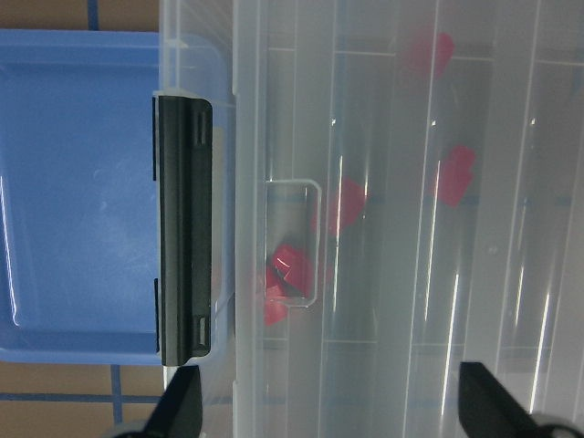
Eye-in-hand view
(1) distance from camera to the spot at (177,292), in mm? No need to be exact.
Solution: 279
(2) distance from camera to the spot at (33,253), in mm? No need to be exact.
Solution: 449
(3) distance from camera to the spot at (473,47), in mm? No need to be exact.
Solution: 410
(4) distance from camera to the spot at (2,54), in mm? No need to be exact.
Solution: 399
